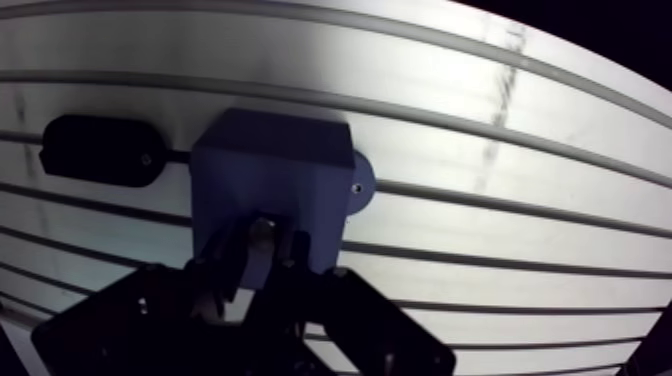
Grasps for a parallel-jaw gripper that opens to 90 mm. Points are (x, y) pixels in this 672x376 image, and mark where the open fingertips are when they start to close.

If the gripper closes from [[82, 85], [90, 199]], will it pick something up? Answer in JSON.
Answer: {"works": true}

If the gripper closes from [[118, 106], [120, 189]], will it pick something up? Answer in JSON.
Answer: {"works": true}

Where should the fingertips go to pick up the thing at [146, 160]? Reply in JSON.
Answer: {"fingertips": [[100, 102], [105, 189]]}

